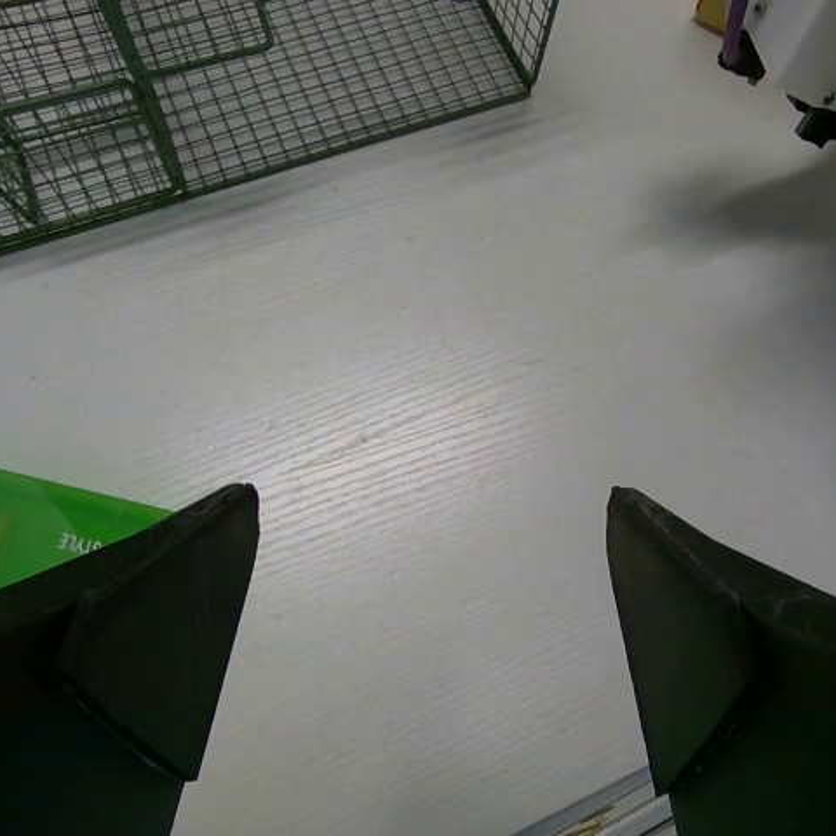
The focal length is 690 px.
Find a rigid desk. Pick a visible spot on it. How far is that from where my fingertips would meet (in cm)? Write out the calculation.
Where the fingertips would meet: pixel (429, 502), depth ≈ 14.9 cm
Rigid desk: pixel (432, 314), depth ≈ 38.1 cm
Ahead = object depth - fingertip depth = 38.1 - 14.9 = 23.2 cm
Right of the fingertips ≈ -0.6 cm
Down from the fingertips ≈ -7.8 cm
Straight-line distance = √(ahead² + right² + down²) = √(23.2² + (-0.6)² + (-7.8)²) = 24.5 cm
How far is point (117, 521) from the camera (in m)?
0.320
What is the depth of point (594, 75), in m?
0.442
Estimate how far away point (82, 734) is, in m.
0.082
